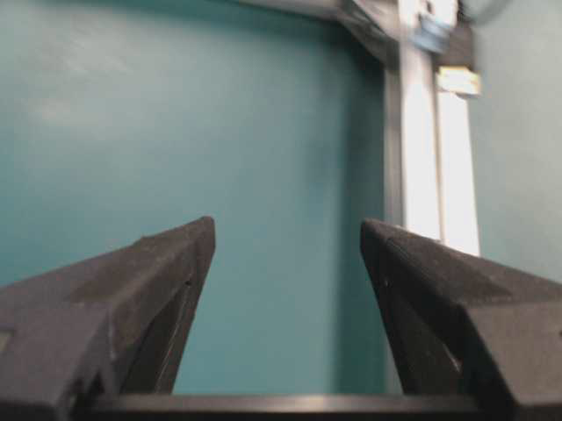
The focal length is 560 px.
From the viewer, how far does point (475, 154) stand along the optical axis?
29.7 cm

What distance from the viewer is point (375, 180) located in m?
0.282

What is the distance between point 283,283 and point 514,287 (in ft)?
0.513

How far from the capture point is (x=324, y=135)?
0.284 metres

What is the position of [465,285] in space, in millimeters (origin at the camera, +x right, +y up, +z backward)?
(35, -14, -101)

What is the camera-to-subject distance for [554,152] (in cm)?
30.8

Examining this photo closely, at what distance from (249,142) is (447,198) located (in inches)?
3.68

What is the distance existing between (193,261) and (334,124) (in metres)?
0.163

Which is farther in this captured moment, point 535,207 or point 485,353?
point 535,207

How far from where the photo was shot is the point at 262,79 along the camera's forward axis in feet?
0.920

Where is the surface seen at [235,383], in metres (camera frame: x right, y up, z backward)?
(-0.014, -0.072, -0.227)

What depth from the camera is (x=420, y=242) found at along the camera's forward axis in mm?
131

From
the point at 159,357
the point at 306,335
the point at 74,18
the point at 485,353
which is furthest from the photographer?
the point at 74,18

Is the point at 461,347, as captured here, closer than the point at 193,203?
Yes

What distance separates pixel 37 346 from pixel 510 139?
0.923 ft

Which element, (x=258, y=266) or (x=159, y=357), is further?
(x=258, y=266)

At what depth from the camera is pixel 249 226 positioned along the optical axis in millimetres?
253

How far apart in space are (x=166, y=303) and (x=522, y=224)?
0.220m

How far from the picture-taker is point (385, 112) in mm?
301

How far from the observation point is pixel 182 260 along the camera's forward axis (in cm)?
13.3

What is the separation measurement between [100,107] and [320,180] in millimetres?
108

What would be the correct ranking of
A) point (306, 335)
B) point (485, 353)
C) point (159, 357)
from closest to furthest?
point (485, 353)
point (159, 357)
point (306, 335)

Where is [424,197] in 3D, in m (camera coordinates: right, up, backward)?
(0.069, 0.004, -0.250)
